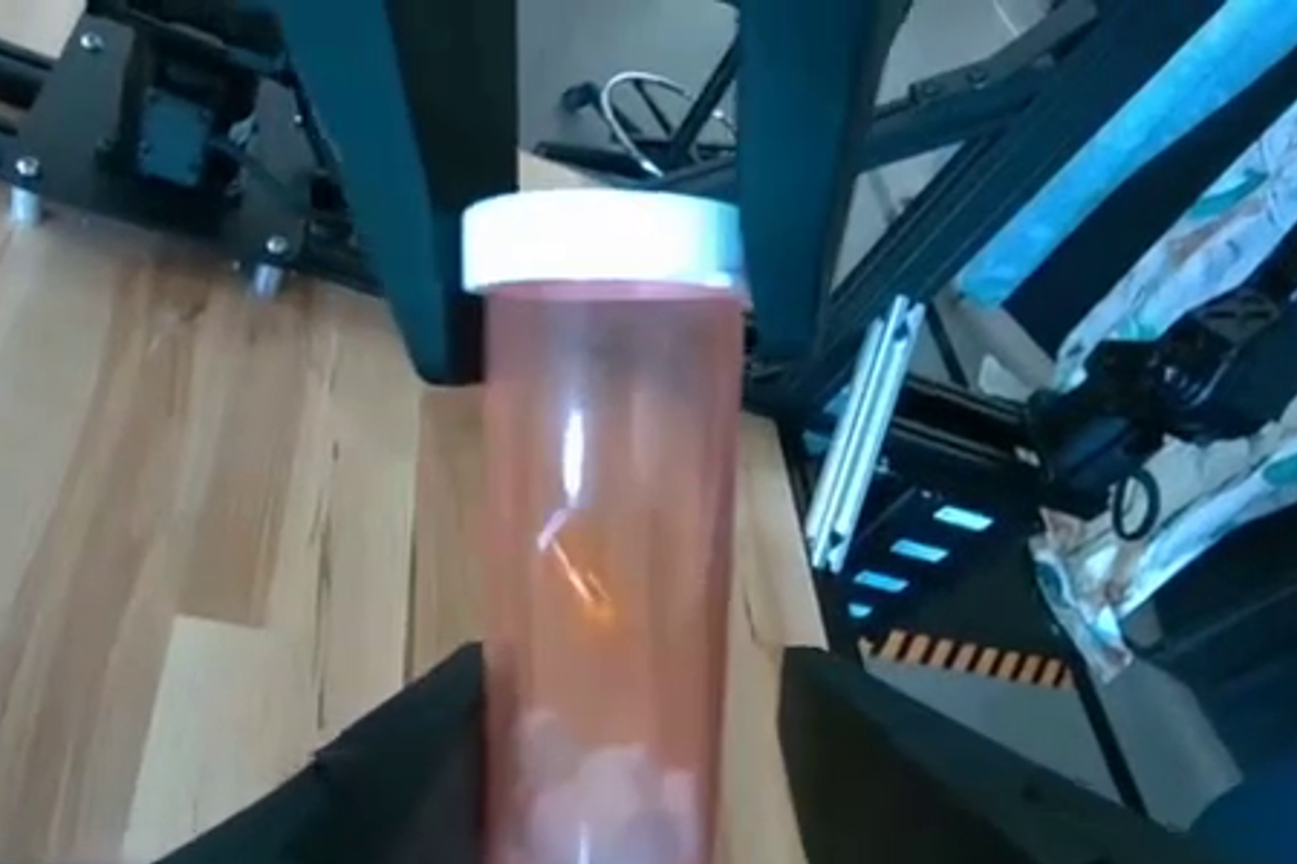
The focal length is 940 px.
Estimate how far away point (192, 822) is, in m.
0.306
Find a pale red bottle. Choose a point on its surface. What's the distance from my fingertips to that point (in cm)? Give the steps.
Where the fingertips would meet: at (658, 691), depth ≈ 11.0 cm
Pale red bottle: at (610, 521), depth ≈ 9.3 cm
Ahead = object depth − fingertip depth = 9.3 − 11.0 = -1.7 cm
Right of the fingertips ≈ -0.6 cm
Down from the fingertips ≈ -2.0 cm
Total distance = √(ahead² + right² + down²) = √((-1.7)² + (-0.6)² + (-2.0)²) = 2.7 cm
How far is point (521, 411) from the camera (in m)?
0.093
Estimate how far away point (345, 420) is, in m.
0.428
